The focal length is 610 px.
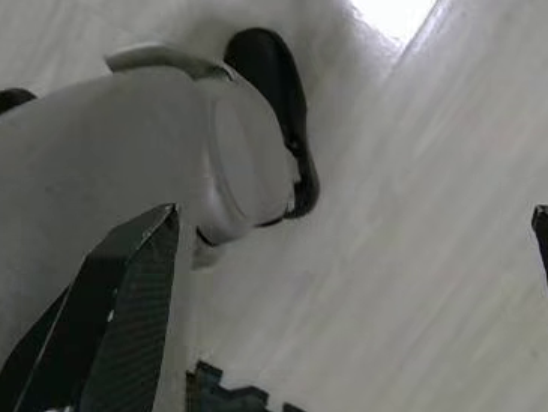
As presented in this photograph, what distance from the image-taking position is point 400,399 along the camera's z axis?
2.299 ft

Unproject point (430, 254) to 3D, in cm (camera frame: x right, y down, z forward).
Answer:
(16.6, 5.1, 64.1)

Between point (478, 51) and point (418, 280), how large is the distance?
248 mm

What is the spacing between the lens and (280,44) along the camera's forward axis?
1.864ft

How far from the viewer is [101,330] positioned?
79 mm

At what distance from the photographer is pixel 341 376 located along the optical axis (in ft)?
2.290

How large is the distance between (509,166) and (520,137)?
0.101ft

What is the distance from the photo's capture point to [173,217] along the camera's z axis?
0.372ft

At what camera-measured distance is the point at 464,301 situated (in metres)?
0.655

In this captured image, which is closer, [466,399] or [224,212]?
[224,212]

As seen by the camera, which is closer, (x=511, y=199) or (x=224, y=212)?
(x=224, y=212)

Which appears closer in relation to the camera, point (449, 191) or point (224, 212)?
point (224, 212)

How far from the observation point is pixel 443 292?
65.4cm

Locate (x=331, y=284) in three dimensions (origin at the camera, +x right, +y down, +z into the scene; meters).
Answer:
(0.063, 0.084, 0.668)

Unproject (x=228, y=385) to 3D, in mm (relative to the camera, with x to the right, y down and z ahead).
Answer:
(-50, 203, 723)

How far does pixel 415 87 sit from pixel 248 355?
347mm

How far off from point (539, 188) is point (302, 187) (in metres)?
0.244

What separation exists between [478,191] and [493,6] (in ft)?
0.607

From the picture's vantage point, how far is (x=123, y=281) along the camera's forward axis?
3.39 inches

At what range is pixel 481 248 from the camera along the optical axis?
0.634m

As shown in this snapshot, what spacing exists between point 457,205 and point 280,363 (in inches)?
10.40
